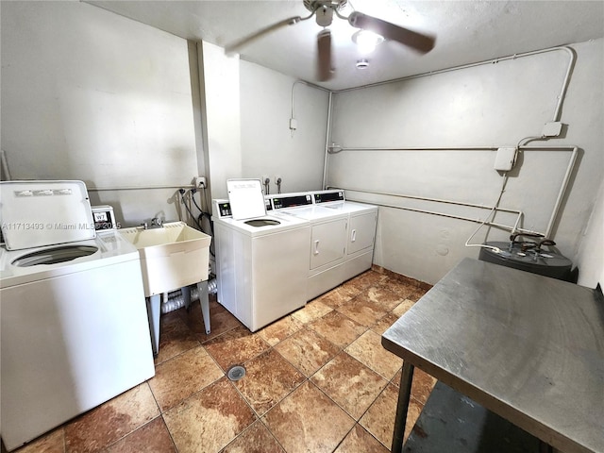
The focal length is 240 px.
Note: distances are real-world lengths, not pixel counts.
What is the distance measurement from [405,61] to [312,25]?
1018mm

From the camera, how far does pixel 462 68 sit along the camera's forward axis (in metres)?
2.22

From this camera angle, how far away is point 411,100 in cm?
256

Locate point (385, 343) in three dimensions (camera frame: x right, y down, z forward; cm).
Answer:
(27, 38, 77)

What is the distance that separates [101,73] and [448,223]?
3226 mm

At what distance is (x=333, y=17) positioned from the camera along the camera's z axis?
60.9 inches

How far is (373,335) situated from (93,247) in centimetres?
205

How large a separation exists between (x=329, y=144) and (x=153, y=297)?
2752 millimetres

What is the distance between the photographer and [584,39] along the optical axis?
5.55 ft

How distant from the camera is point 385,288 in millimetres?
2709

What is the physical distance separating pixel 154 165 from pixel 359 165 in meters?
2.29

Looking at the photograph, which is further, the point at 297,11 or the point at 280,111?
the point at 280,111

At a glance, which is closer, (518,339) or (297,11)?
(518,339)

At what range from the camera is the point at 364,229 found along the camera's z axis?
284cm

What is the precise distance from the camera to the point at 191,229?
1968 millimetres

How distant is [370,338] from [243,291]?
1.10 metres

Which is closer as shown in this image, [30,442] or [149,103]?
[30,442]

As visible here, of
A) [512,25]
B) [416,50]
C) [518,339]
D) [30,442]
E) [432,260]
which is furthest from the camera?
[432,260]

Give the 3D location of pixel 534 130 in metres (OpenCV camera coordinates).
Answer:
(1.91, -0.79, 1.97)

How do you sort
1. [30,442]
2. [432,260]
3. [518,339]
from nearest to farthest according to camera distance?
[518,339], [30,442], [432,260]

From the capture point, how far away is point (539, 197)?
2008 millimetres

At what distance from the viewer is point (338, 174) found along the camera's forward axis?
3.36m

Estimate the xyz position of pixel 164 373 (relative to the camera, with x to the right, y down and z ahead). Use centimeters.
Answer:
(-89, 95, 155)
